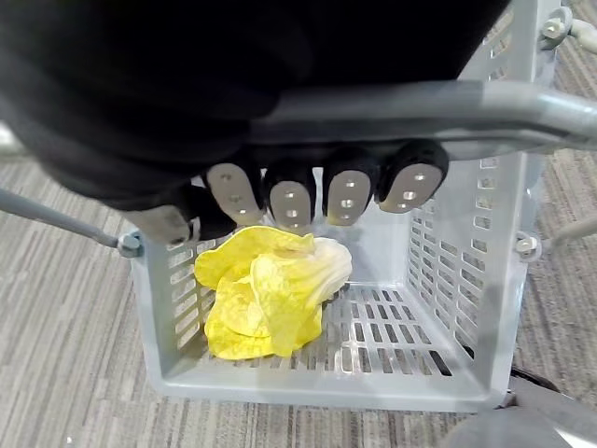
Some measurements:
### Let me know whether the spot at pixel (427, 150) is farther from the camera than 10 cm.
no

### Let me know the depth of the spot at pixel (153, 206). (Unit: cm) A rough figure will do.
8 cm

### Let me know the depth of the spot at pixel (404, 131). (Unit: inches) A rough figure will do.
3 in

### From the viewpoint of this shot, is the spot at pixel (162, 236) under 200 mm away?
yes

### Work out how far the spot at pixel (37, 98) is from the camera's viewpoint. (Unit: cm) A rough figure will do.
5 cm

